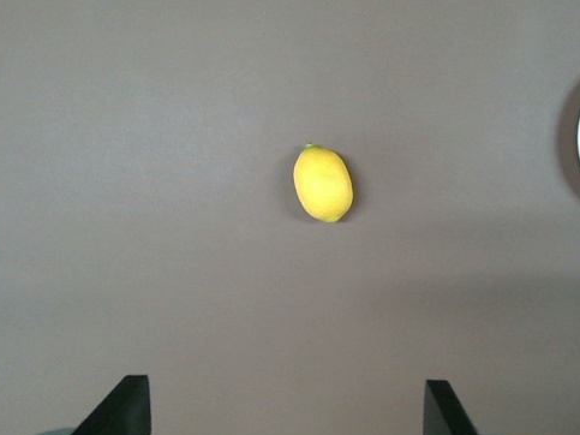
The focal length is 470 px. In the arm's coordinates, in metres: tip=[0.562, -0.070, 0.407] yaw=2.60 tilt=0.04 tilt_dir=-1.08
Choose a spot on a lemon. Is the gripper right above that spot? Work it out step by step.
Lemon: pixel (322, 179)
Where the gripper would land: (321, 254)
Gap right in the picture ≈ 0.005 m
Gap up in the picture ≈ 0.089 m
Picture right, in the arm's axes = (cos(yaw), sin(yaw)) = (cos(2.60), sin(2.60)) = (-0.857, 0.516)
Picture up, in the arm's axes = (-sin(yaw), cos(yaw)) = (-0.516, -0.857)
Move = gap right × picture right + gap up × picture up = 0.005 × (-0.857, 0.516) + 0.089 × (-0.516, -0.857) = (-0.050, -0.074) m
Target = tip + move = (0.562, -0.070) + (-0.050, -0.074) = (0.512, -0.144) m
Length of the move = √((-0.050)² + (-0.074)²) = 0.089 m
Lined up (within 0.02 m)? 0.089 ≥ 0.02, so no
